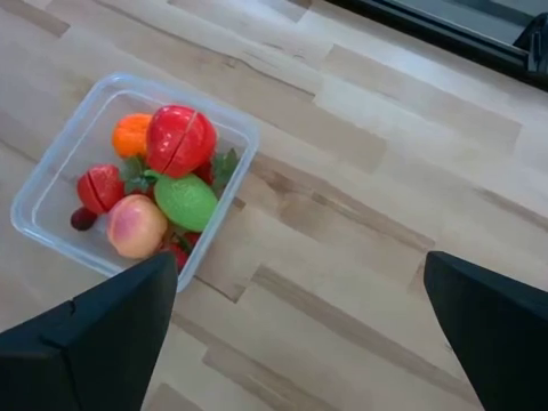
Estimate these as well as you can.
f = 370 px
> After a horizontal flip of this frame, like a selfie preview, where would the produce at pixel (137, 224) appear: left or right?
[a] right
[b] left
[a]
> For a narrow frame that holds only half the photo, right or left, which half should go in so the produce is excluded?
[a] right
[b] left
[a]
